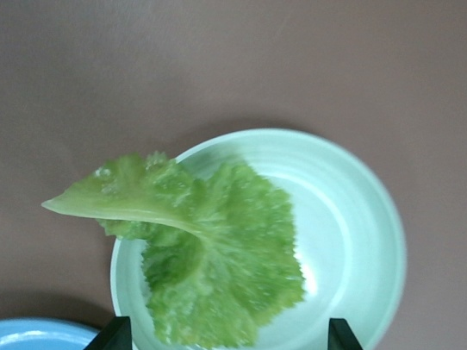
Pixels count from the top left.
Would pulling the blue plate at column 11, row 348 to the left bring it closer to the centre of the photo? No
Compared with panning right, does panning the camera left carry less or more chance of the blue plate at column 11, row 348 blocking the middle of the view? More
